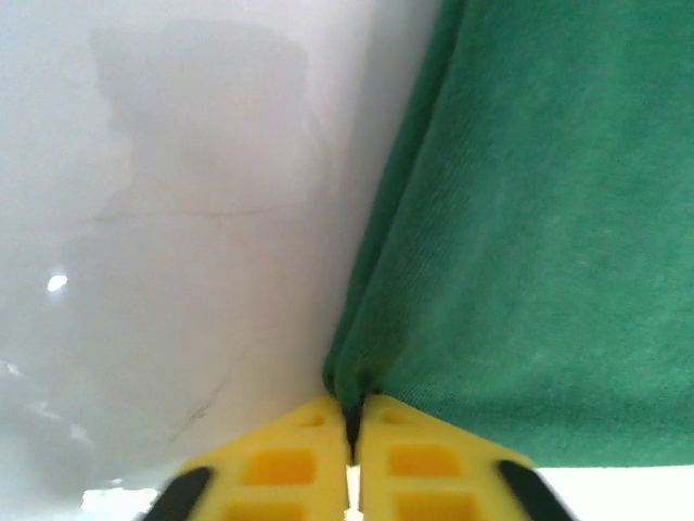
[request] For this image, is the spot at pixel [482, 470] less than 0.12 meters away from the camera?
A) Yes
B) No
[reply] A
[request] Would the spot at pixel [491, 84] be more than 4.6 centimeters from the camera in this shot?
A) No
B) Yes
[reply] B
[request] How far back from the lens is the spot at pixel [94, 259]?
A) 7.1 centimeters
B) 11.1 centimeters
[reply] A
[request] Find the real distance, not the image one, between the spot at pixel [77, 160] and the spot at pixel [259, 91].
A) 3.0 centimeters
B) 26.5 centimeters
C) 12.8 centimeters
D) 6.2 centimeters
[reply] A
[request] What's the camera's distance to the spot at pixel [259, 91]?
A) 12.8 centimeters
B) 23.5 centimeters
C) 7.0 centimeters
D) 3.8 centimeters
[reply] C
